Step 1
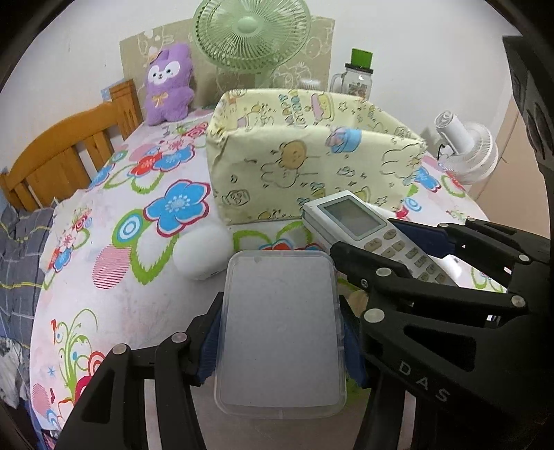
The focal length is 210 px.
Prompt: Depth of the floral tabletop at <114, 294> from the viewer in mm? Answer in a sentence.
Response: In camera coordinates, the floral tabletop at <114, 294> has a depth of 151 mm.

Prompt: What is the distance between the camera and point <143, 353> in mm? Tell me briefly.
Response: Point <143, 353> sits 66 mm from the camera.

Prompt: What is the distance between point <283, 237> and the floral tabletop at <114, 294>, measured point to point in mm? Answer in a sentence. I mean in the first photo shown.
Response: The distance separating point <283, 237> and the floral tabletop at <114, 294> is roughly 173 mm.

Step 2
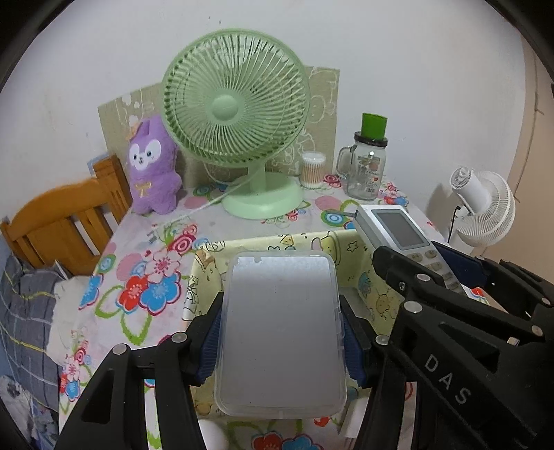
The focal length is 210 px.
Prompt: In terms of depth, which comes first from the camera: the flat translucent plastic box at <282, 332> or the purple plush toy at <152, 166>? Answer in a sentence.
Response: Comparing the flat translucent plastic box at <282, 332> with the purple plush toy at <152, 166>, the nearer to the camera is the flat translucent plastic box.

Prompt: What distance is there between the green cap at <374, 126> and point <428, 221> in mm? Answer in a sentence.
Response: A straight line from the green cap at <374, 126> to point <428, 221> would be 234 mm long.

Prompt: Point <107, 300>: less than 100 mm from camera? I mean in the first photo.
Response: No.

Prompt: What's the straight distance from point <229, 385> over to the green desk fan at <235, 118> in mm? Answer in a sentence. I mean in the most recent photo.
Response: The distance from point <229, 385> to the green desk fan at <235, 118> is 269 mm.

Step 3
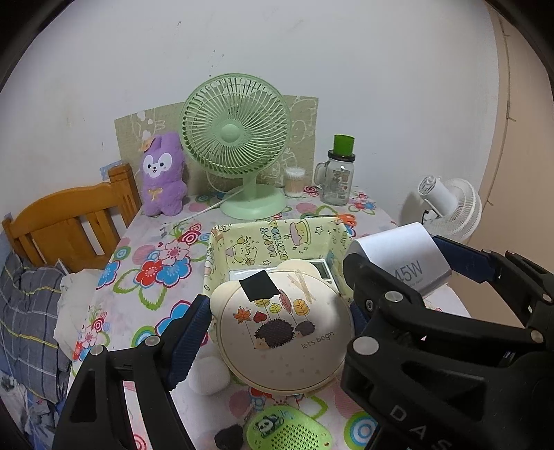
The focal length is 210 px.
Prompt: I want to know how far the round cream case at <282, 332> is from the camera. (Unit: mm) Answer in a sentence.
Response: Judging by eye, the round cream case at <282, 332> is 100 mm from the camera.

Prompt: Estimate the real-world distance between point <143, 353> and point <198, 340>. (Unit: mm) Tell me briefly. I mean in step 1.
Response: Point <143, 353> and point <198, 340> are 27 mm apart.

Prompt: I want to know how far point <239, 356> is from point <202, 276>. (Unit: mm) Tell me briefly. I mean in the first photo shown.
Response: Point <239, 356> and point <202, 276> sit about 95 mm from each other.

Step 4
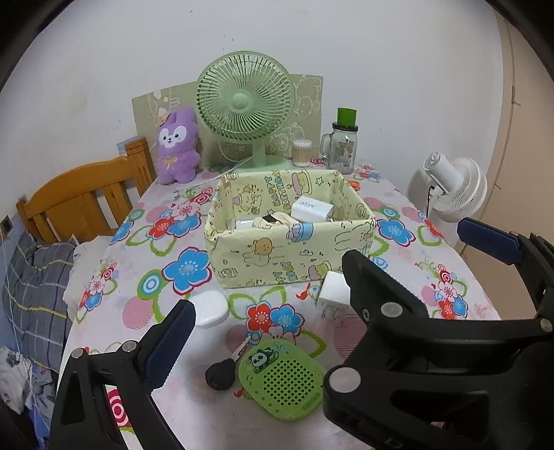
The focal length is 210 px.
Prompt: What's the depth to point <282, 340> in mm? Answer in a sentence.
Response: From where the picture was taken, point <282, 340> is about 213 mm away.

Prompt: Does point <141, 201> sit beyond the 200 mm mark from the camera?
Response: Yes.

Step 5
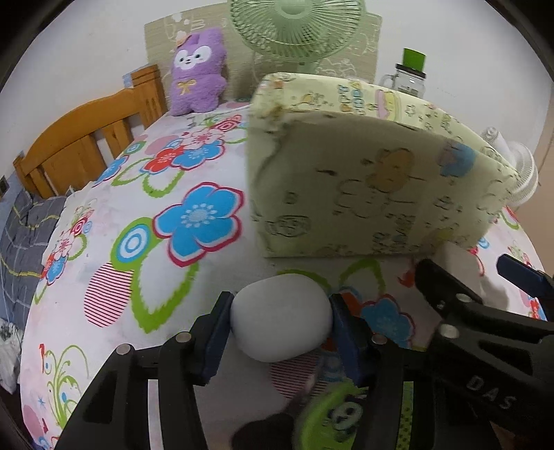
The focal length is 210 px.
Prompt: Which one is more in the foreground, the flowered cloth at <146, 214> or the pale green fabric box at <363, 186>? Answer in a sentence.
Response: Of the two, the flowered cloth at <146, 214> and the pale green fabric box at <363, 186>, the one nearest the camera is the pale green fabric box.

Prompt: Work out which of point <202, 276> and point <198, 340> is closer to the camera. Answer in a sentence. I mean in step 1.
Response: Comparing point <202, 276> and point <198, 340>, the smaller distance from the camera belongs to point <198, 340>.

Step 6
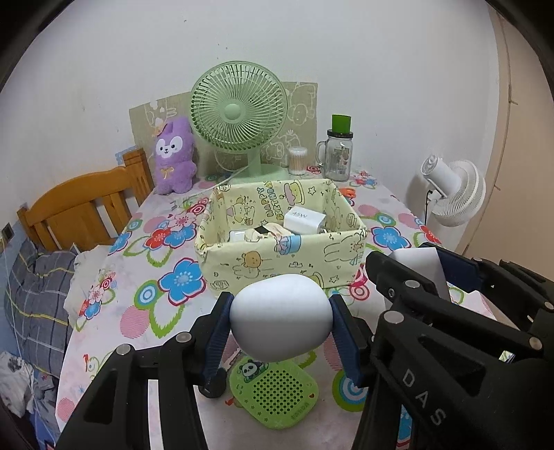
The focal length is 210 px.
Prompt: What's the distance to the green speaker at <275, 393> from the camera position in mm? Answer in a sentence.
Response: The image puts the green speaker at <275, 393> at a depth of 173 mm.

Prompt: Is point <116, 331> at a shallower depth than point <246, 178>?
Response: Yes.

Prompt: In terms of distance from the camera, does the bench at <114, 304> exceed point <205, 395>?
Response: Yes.

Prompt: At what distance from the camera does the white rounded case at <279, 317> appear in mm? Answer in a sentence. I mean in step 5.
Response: The distance between the lens and the white rounded case at <279, 317> is 98 mm.

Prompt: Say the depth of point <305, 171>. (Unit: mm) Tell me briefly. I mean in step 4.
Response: The distance between the lens and point <305, 171> is 331 mm.

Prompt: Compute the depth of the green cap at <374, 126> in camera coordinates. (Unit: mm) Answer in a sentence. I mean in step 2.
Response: The distance from the camera to the green cap at <374, 126> comes out to 334 mm.

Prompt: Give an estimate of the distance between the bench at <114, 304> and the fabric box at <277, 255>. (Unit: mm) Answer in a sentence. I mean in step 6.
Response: Taking depth into account, the bench at <114, 304> and the fabric box at <277, 255> are 283 mm apart.

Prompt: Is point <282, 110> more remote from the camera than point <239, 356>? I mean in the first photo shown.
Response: Yes.

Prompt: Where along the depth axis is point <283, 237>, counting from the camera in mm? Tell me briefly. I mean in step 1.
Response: Point <283, 237> lies at roughly 197 mm from the camera.

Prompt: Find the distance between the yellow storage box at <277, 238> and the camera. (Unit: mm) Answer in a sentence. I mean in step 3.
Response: The scene depth at the yellow storage box at <277, 238> is 322 mm.

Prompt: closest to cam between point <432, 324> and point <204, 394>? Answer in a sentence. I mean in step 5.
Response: Of point <204, 394> and point <432, 324>, the one nearer the lens is point <204, 394>.

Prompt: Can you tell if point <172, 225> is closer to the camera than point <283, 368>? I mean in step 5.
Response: No.

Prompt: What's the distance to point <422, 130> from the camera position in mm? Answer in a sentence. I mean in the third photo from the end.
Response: The estimated depth of point <422, 130> from the camera is 617 mm.

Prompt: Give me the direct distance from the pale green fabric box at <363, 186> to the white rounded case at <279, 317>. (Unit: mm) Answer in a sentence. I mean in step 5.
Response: The 3D distance between the pale green fabric box at <363, 186> and the white rounded case at <279, 317> comes to 72 mm.

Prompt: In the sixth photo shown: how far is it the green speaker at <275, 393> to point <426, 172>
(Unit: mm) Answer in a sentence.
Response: The estimated distance from point <426, 172> to the green speaker at <275, 393> is 790 mm.

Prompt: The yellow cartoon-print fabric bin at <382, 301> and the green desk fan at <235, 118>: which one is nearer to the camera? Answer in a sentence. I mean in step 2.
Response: Checking the yellow cartoon-print fabric bin at <382, 301> against the green desk fan at <235, 118>, the one with less depth is the yellow cartoon-print fabric bin.

